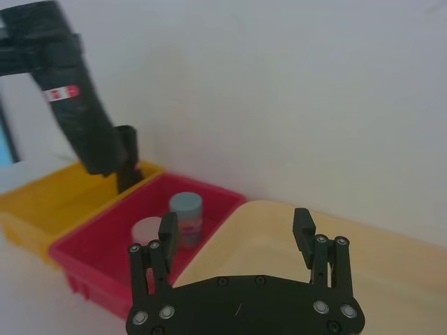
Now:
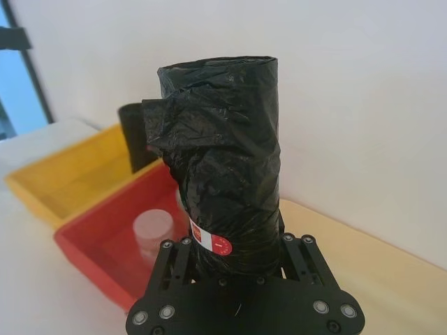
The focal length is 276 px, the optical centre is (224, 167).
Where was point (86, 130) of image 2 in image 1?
[60, 163]
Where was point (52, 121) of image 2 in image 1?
[17, 160]
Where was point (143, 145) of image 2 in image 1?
[131, 167]
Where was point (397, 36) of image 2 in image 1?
[348, 50]
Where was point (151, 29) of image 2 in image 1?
[137, 60]
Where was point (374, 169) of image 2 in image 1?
[344, 160]
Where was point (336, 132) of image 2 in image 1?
[309, 132]
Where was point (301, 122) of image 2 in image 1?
[279, 127]
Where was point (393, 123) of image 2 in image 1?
[354, 117]
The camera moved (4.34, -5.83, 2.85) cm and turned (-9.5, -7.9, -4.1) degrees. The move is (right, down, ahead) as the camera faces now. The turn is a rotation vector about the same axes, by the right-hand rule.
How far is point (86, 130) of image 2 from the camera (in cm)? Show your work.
Match in image 1: (60, 163)
Lens distortion: small
With the camera's turn undone = (60, 163) rotated by (9.5, 7.9, 4.1) degrees = (108, 109)
Shift in x = 108 - 86 = 22 px
Pixels from centre = 108 - 224 = -116 px
Depth = (focal length × move right - pixels from centre × move ahead) / shift = (276 × 4.34 - (-116) × 2.85) / 22 = (1197.84 - (-330.6)) / 22 = 1528.44 / 22 = 69.5 cm
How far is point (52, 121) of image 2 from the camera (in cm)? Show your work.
Match in image 1: (17, 160)
Lens distortion: small
With the camera's turn undone = (17, 160) rotated by (9.5, 7.9, 4.1) degrees = (70, 104)
Shift in x = 70 - 52 = 18 px
Pixels from centre = 70 - 224 = -154 px
Depth = (focal length × move right - pixels from centre × move ahead) / shift = (276 × 4.34 - (-154) × 2.85) / 18 = (1197.84 - (-438.9)) / 18 = 1636.74 / 18 = 90.9 cm
